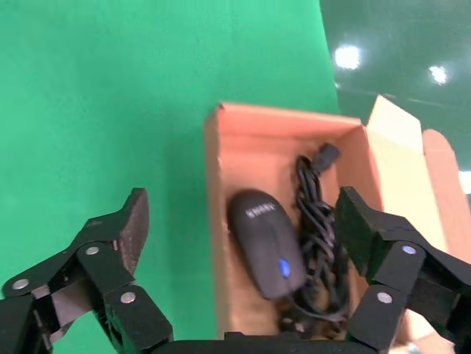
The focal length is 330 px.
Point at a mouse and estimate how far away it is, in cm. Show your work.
Location: (260, 223)
Edges: (244, 190), (291, 293)
Size in the image = √((291 - 244)² + (293 - 190)²) = 113 px
Actual size ≈ 10.5 cm
Distance from the camera = focal length · actual size / size in the image = 330 · 10.5 / 113 = 30.7 cm
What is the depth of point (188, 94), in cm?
36.1
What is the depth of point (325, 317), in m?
0.306
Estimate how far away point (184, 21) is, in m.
0.389
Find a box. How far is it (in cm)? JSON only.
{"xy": [396, 163], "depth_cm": 40.8}
